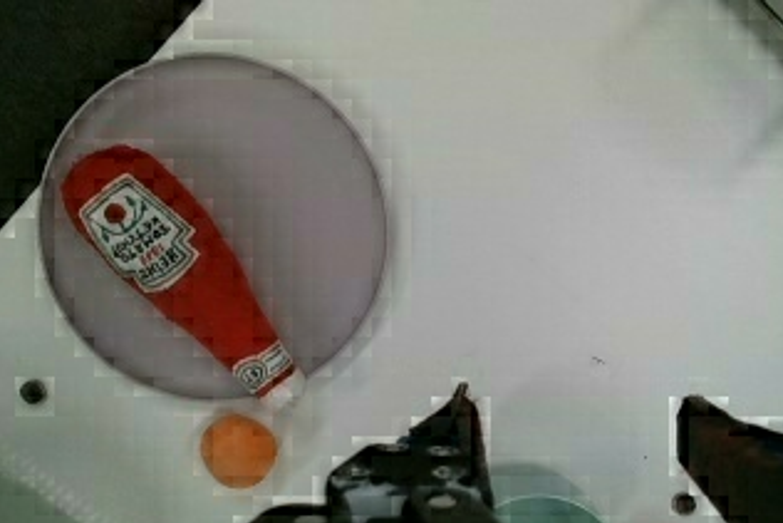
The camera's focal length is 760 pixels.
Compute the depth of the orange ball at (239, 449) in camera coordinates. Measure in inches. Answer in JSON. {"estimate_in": 21.2}
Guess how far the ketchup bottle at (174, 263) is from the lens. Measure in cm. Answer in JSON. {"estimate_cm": 50.3}
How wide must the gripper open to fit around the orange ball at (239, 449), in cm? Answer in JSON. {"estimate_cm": 5.3}
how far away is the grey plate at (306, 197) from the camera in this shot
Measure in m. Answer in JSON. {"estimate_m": 0.541}
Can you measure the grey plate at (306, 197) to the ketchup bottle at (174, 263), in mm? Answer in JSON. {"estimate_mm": 101}
